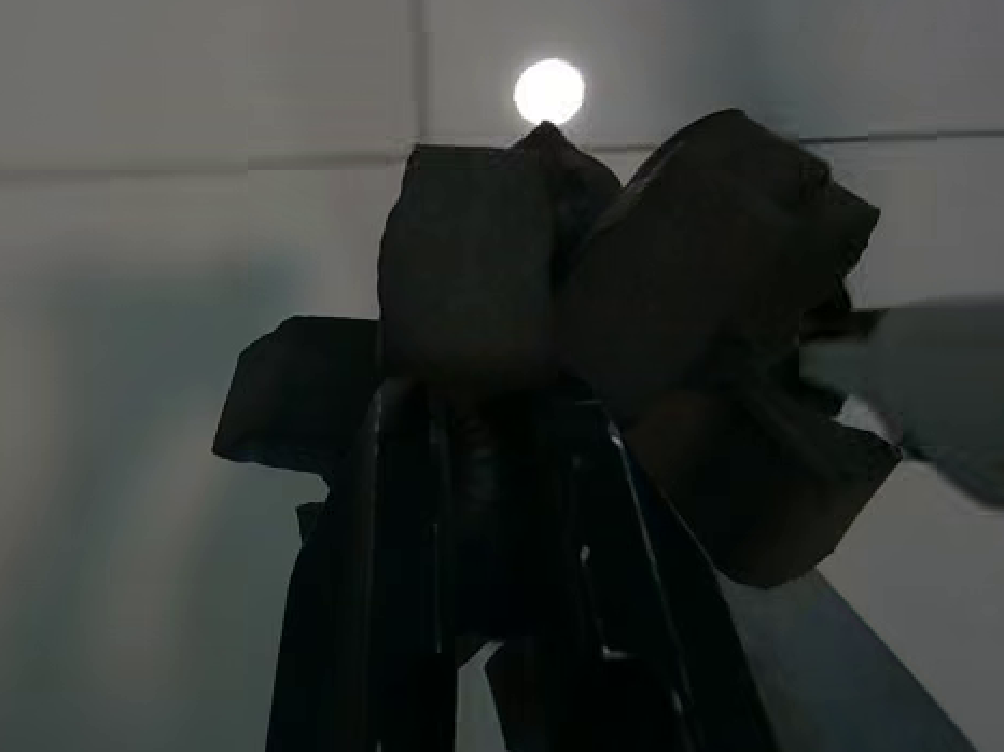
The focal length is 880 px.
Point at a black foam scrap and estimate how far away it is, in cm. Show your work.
Position in the image: (464, 279)
Edges: (380, 268), (550, 268)
Span in pixels = 550 - 380 = 170 px
Actual span: about 2.1 cm
Distance = focal length * actual span / span in pixels = 880 * 2.1 / 170 = 10.9 cm
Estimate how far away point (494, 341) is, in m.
0.102
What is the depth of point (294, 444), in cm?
12.4
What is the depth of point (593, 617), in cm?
6.9
